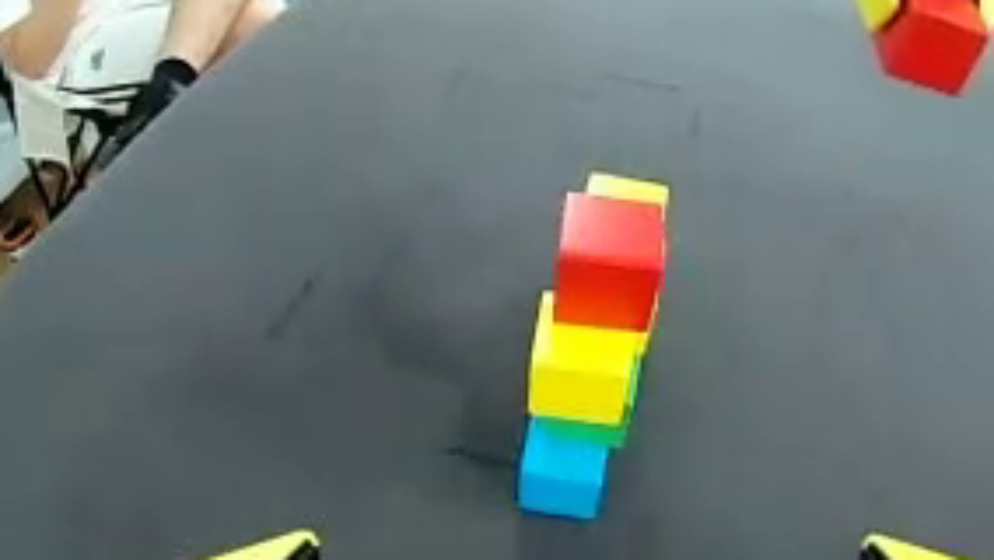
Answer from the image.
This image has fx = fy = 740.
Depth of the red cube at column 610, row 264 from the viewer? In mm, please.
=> 211 mm
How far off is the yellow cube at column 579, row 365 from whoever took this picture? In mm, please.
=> 220 mm
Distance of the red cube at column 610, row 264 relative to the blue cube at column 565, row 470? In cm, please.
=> 8.9 cm
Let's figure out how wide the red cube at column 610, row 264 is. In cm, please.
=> 3.0 cm
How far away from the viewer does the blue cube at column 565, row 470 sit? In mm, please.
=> 260 mm
